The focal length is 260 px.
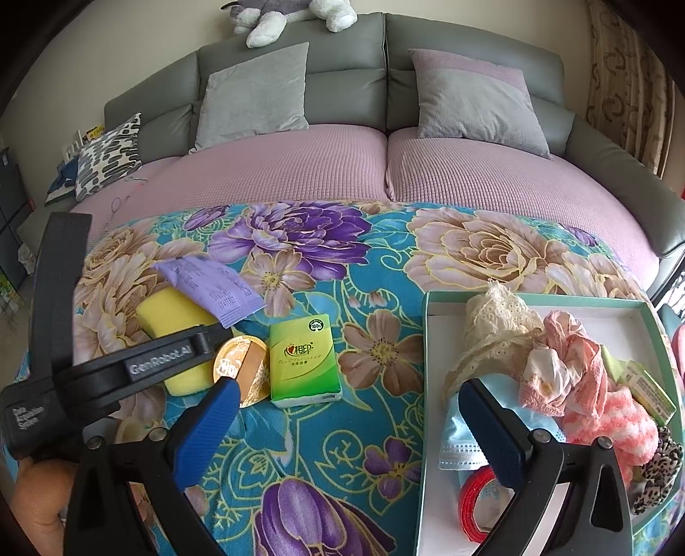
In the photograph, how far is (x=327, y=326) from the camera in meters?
0.193

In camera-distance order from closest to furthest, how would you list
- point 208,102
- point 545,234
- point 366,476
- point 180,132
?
point 366,476 → point 545,234 → point 208,102 → point 180,132

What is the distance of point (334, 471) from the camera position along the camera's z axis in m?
0.146

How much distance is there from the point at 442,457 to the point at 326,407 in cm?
8.9

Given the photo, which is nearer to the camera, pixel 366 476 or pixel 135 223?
pixel 366 476

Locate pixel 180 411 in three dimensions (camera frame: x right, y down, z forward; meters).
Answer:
(-0.135, 0.089, 0.169)

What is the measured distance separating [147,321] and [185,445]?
0.516ft

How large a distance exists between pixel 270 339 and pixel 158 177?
72.2cm

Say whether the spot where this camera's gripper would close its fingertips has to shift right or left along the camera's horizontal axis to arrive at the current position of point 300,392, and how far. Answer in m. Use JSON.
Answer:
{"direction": "left", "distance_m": 0.031}

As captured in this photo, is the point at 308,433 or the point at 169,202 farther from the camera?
the point at 169,202

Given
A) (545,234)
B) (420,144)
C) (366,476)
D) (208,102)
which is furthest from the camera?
(208,102)

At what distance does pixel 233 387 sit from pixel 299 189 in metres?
0.373

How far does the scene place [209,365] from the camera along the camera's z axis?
16.0cm

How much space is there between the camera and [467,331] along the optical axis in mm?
169

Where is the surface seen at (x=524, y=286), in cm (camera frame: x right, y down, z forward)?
(18.4, -1.6, 22.9)

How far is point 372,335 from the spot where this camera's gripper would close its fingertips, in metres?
0.084

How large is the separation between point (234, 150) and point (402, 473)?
725mm

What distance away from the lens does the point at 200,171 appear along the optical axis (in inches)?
19.61

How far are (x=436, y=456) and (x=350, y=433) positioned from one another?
6.1cm

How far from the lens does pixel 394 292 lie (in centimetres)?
23.6

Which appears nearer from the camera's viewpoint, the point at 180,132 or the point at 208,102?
the point at 208,102

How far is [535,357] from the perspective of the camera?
4.55 inches

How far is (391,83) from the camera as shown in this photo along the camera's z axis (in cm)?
65.6

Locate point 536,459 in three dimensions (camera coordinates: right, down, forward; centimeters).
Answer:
(5.6, 4.7, 5.3)

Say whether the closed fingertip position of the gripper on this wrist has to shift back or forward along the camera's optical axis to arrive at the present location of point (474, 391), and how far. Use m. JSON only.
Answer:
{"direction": "back", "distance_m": 0.036}

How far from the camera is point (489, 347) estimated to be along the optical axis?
0.146 metres

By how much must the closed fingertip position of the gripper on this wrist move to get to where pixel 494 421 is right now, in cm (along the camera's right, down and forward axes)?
(5.1, 0.6, -5.4)
